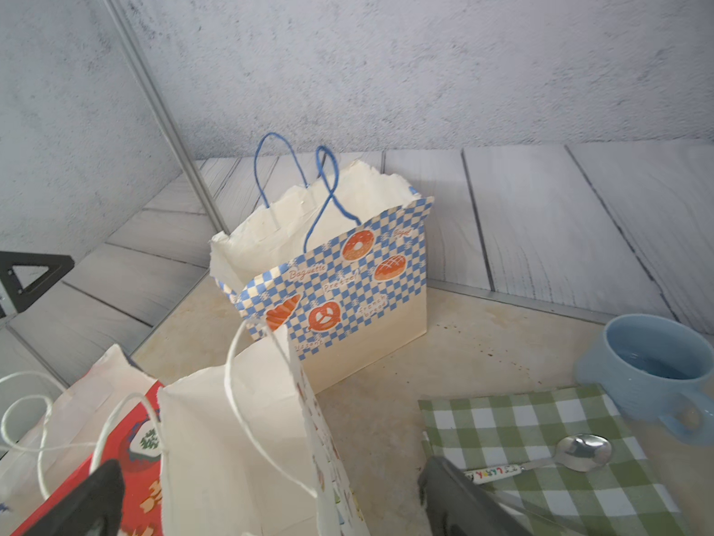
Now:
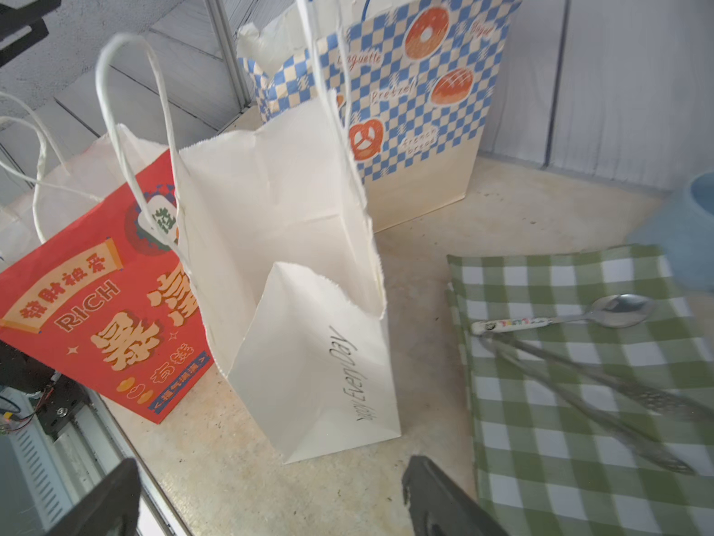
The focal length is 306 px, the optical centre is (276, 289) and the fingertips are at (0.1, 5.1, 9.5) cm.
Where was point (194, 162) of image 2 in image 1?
[178, 390]
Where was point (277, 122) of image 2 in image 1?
[243, 355]
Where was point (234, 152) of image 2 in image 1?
[210, 379]
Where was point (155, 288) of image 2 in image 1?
[148, 496]
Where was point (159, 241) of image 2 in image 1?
[149, 456]
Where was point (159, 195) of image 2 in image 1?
[148, 420]
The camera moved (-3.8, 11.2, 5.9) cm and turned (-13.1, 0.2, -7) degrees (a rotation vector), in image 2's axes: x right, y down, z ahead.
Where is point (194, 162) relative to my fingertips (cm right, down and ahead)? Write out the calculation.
In image 1: (178, 390)
Lens distortion: small, but non-square pixels can throw off triangulation
Estimated depth ≈ 25.9 cm
Right of the camera ≈ -7.0 cm
Down from the camera ≈ -10.0 cm
Offset = (right, down, depth) - fingertips = (-7.0, -10.0, 25.9) - (0.1, 5.1, 9.5) = (-7.1, -15.1, 16.4) cm
Between the fingers? no
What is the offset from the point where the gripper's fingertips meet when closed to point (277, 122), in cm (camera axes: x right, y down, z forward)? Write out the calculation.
In image 1: (243, 355)
Lens distortion: small, but non-square pixels can throw off triangulation
Estimated depth ≈ 24.7 cm
Right of the camera ≈ 0.0 cm
Down from the camera ≈ -12.6 cm
Offset = (right, down, depth) - fingertips = (0.0, -12.6, 24.7) - (0.1, 5.1, 9.5) = (-0.1, -17.7, 15.2) cm
Between the fingers? no
